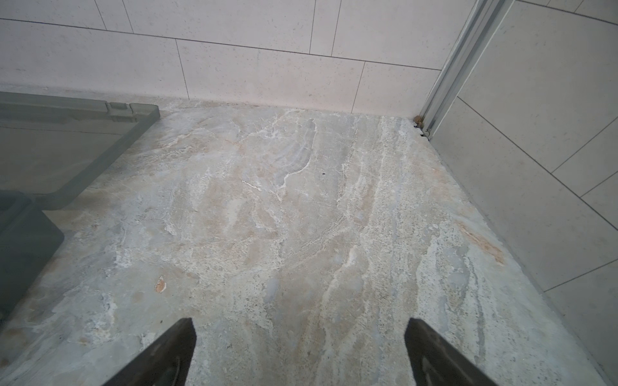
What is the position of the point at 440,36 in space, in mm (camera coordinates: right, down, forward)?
(232, -261, 353)

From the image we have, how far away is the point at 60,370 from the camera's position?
0.133m

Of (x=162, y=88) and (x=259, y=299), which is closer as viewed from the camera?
(x=259, y=299)

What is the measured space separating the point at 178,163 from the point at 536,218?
440mm

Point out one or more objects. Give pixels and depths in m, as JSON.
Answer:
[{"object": "case lid", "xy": [67, 150], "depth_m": 0.252}]

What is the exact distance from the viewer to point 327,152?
30.9 cm

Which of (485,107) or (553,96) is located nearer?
(553,96)

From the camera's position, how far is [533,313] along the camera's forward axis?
0.189 m

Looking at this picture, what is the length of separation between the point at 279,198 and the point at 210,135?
0.147 meters

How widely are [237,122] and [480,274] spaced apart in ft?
1.151

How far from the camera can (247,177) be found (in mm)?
259

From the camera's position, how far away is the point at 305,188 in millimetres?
258

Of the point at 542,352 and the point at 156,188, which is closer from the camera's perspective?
the point at 542,352

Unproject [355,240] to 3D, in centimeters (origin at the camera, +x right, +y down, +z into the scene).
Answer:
(5.7, 3.1, 21.8)

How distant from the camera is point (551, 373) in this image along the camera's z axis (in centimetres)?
16.0

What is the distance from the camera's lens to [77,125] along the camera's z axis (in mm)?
279

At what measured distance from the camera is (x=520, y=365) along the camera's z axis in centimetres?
16.2

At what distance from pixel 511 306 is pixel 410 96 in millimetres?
358
